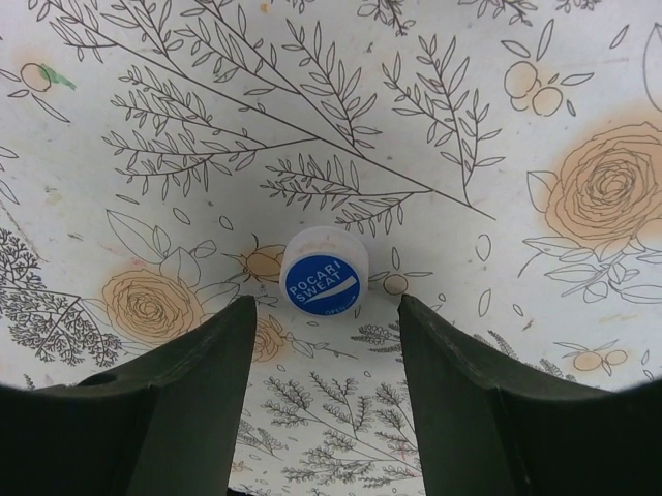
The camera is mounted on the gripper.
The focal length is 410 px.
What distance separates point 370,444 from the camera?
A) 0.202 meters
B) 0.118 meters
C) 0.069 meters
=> A
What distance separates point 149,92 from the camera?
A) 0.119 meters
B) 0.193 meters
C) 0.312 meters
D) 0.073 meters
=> A
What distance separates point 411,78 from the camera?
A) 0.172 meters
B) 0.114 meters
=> B
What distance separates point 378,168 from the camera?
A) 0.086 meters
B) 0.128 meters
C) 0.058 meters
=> B
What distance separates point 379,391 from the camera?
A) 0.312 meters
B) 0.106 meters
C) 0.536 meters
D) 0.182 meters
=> D
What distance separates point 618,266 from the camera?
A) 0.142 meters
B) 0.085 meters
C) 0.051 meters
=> A
